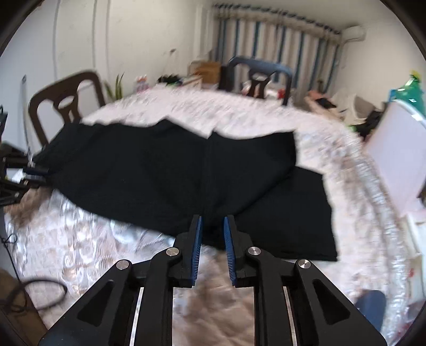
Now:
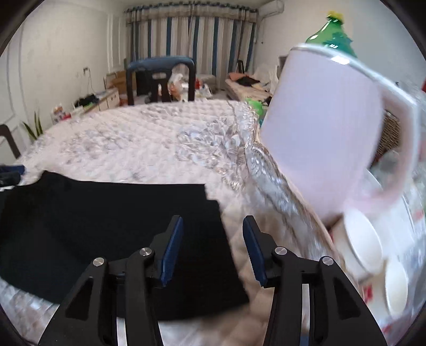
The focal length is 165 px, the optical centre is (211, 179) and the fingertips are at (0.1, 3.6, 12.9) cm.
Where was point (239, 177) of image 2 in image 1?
[343, 177]
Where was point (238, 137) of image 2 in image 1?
[343, 150]
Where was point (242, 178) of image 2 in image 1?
[345, 178]
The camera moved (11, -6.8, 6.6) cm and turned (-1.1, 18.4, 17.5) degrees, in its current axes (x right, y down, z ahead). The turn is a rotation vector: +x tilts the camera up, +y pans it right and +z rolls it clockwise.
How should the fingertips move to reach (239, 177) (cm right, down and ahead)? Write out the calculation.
Same point in image 1: (343, 177)
Lens distortion: too large to triangulate
Depth by eye ≈ 23.9 cm
Right of the camera = (x - centre x) * depth / focal length = (239 - 211) * 23.9 / 165 = 4.1 cm
Down from the camera = (y - centre y) * depth / focal length = (177 - 179) * 23.9 / 165 = -0.3 cm
Offset = (right, down, depth) - fingertips = (4.1, -0.3, 23.9) - (0.1, 3.6, 12.9) = (4.0, -3.9, 11.0) cm
Between the fingers? no
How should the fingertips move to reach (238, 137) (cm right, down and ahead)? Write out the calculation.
Same point in image 1: (343, 150)
Lens distortion: too large to triangulate
Depth by eye ≈ 26.4 cm
Right of the camera ≈ 4.5 cm
Down from the camera ≈ -7.0 cm
Offset = (right, down, depth) - fingertips = (4.5, -7.0, 26.4) - (0.1, 3.6, 12.9) = (4.4, -10.6, 13.5) cm
Between the fingers? no
